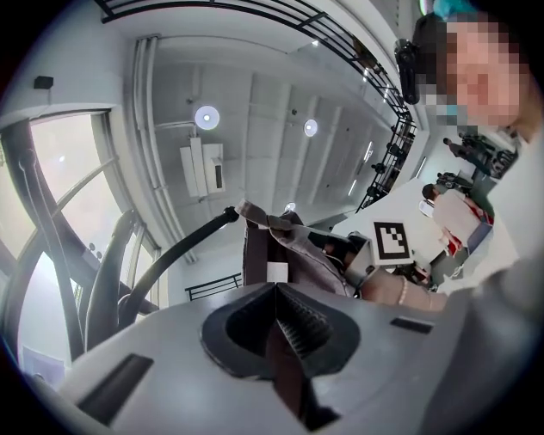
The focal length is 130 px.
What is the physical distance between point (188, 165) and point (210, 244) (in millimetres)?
3122

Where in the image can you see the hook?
[182,247]

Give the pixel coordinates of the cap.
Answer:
(285, 250)

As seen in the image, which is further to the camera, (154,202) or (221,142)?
(221,142)

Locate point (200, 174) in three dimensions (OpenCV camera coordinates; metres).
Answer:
(-1.848, -1.098, 3.025)

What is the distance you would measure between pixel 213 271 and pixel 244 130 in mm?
4735

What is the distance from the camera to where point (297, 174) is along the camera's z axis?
18.763 feet

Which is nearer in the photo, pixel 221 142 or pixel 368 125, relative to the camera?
pixel 221 142

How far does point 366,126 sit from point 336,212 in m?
5.33

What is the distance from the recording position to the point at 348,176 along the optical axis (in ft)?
23.60

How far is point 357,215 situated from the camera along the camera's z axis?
4353 mm

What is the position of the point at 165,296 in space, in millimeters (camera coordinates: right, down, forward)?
(-2283, 1687, 2079)

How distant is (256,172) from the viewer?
4.79m

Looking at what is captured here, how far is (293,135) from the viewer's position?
4.46 meters

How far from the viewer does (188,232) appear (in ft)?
14.97

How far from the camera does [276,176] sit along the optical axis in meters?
5.32

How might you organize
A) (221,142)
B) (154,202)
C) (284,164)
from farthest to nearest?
(284,164) → (221,142) → (154,202)

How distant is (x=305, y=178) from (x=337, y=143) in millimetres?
2442

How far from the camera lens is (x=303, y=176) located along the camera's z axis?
593.3 centimetres
